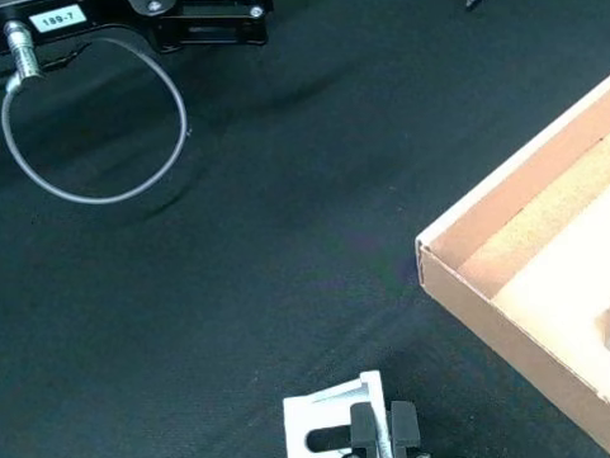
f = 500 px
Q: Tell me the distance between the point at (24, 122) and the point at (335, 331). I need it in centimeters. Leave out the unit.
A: 27.9
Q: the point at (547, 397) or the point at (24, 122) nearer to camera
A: point at (547, 397)
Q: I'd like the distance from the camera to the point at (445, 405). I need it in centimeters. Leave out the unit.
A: 19.9
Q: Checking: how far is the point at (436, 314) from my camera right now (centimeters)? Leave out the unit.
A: 22.2
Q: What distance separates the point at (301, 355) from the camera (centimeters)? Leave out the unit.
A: 22.5
